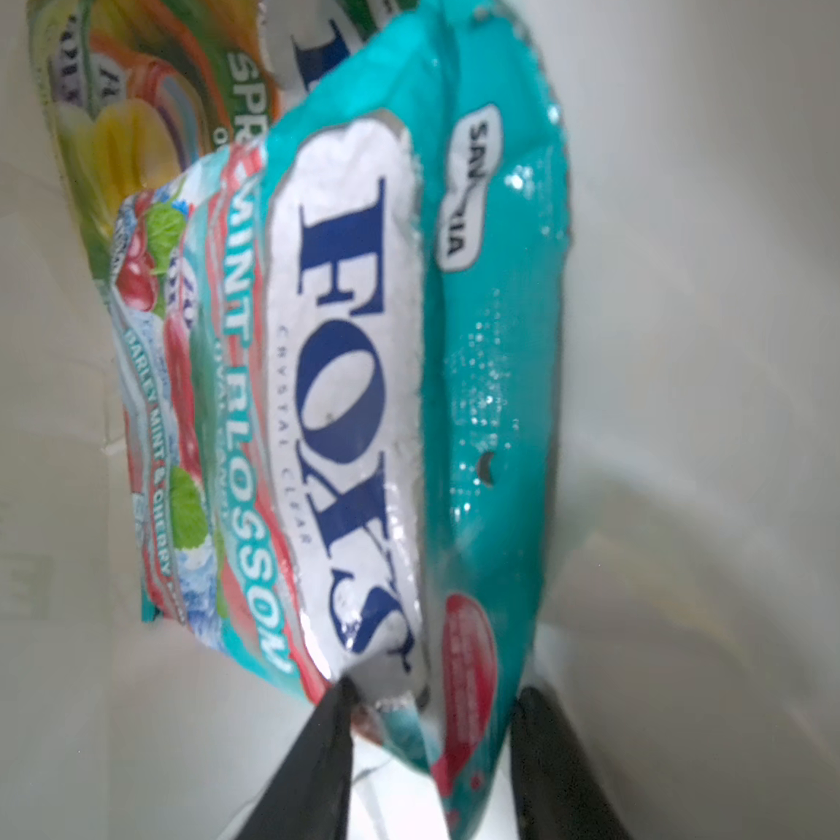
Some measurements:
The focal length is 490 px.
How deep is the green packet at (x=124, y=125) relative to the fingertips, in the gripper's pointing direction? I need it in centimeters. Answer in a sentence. Along where the gripper points, the separation between its tips and the green packet at (x=124, y=125) is 9.7 centimeters.
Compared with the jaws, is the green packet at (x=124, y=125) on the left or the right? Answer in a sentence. Relative to my fingers, the green packet at (x=124, y=125) is on my left.
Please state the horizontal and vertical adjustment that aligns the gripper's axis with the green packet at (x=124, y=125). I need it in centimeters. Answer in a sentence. Aligning the claw with the green packet at (x=124, y=125) in gripper coordinates takes 8.3 centimeters left and 9.6 centimeters up.
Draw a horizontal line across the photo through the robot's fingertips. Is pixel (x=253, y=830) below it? Yes.
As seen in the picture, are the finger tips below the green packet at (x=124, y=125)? Yes.
